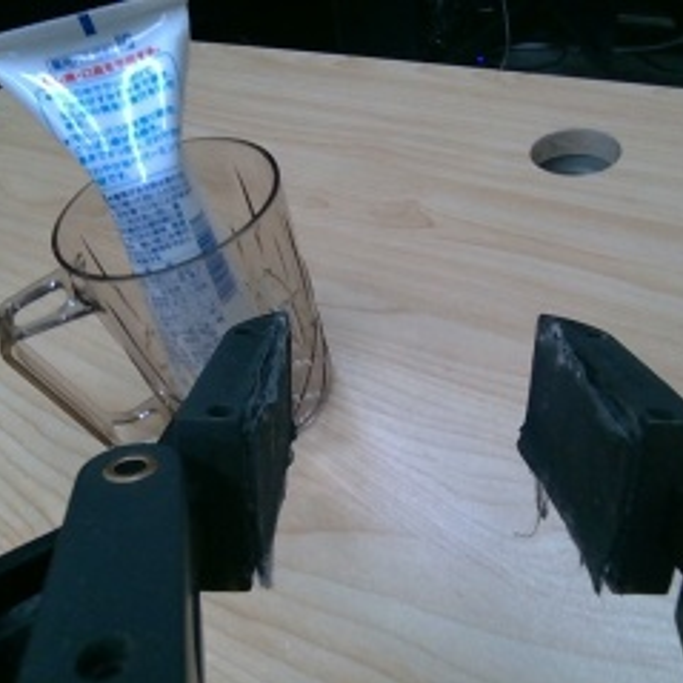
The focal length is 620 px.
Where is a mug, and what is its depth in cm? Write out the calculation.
Position in the image: (155, 310)
Edges: (0, 350), (303, 267)
Size in pixels = sqrt((303 - 0)**2 + (350 - 267)**2) = 314 px
Actual size ~ 10.2 cm
Depth = focal length * actual size / size in pixels = 620 * 10.2 / 314 = 20.1 cm
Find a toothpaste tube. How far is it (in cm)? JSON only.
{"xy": [92, 64], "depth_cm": 18.1}
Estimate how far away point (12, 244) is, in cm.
39.9
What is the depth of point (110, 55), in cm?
18.1
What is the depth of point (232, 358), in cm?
9.0
